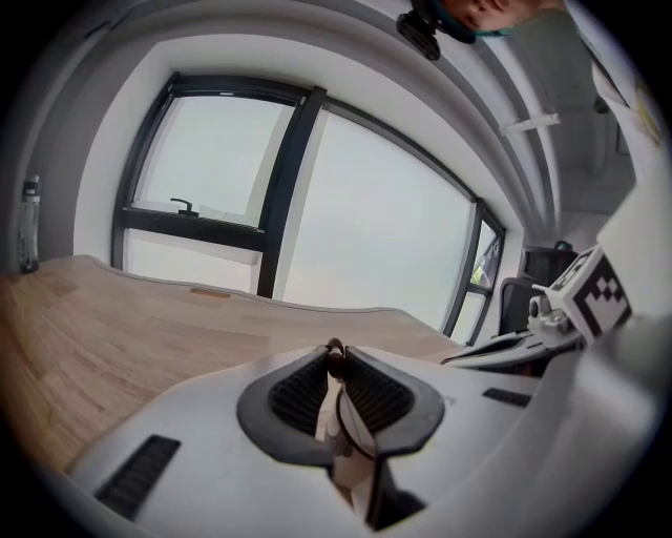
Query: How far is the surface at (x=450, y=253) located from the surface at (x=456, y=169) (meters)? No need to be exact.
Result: around 0.72 m
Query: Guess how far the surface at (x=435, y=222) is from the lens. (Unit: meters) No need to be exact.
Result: around 1.11 m
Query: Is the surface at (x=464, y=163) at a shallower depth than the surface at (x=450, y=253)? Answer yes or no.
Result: yes
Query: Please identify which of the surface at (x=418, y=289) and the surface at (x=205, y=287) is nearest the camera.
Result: the surface at (x=205, y=287)
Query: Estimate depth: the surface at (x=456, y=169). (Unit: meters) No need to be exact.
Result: around 0.98 m
